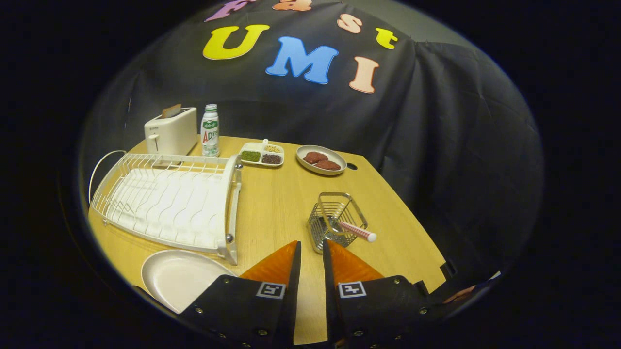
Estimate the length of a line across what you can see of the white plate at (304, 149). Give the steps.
Physical span ≈ 19.9 cm
Edge pixels: (296, 153), (345, 167)
Span in the image = √((345 - 296)² + (167 - 153)²) = 51 px
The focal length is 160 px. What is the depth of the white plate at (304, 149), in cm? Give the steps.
Depth = focal length × physical span / span in the image = 160 × 19.9 / 51 = 62.4 cm
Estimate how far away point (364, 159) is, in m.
0.785
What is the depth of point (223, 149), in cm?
50.5
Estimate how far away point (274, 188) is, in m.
0.412
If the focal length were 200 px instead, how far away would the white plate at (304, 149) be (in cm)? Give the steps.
Depth = focal length × physical span / span in the image = 200 × 19.9 / 51 = 78.0 cm
